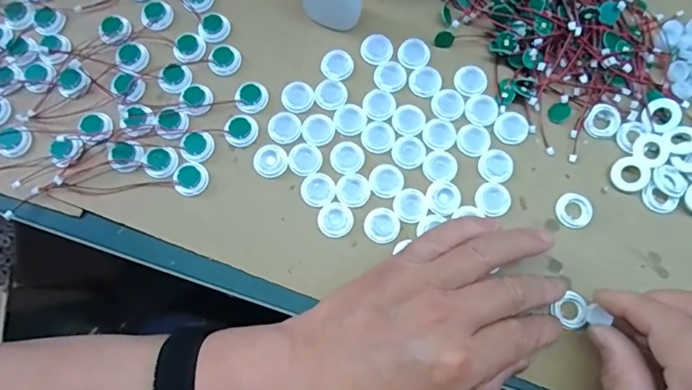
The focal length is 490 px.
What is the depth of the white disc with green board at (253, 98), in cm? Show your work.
Endpoints: (234, 97), (269, 97)
Actual size ~ 2.4 cm
Size in pixels = 269 - 234 = 35 px
Distance = focal length * actual size / size in pixels = 490 * 2.4 / 35 = 33.6 cm
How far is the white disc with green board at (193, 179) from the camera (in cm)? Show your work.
Endpoints: (172, 179), (209, 179)
Actual size ~ 2.4 cm
Size in pixels = 209 - 172 = 37 px
Distance = focal length * actual size / size in pixels = 490 * 2.4 / 37 = 31.8 cm
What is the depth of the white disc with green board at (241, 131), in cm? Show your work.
Endpoints: (224, 129), (259, 129)
Actual size ~ 2.4 cm
Size in pixels = 259 - 224 = 35 px
Distance = focal length * actual size / size in pixels = 490 * 2.4 / 35 = 33.6 cm
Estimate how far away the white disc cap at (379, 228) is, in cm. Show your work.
Endpoints: (363, 225), (400, 225)
Actual size ~ 2.4 cm
Size in pixels = 400 - 363 = 37 px
Distance = focal length * actual size / size in pixels = 490 * 2.4 / 37 = 31.8 cm
